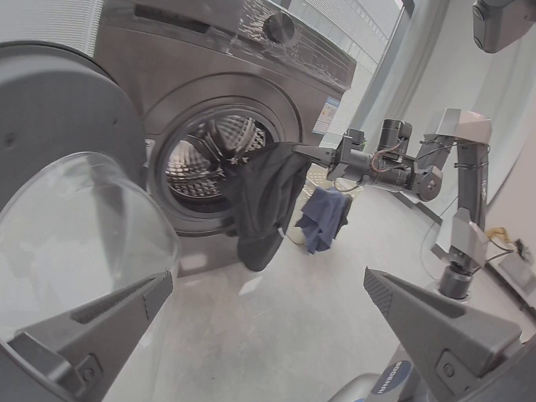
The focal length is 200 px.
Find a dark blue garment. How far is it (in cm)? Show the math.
Position in the image: (323, 215)
Edge pixels: (303, 245), (340, 192)
Size in pixels = sqrt((340 - 303)**2 + (245 - 192)**2) = 65 px
Actual size ~ 28.5 cm
Depth = focal length * actual size / size in pixels = 200 * 28.5 / 65 = 87.7 cm
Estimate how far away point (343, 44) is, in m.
1.408
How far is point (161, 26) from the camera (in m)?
0.244
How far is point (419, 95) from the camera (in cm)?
191.3
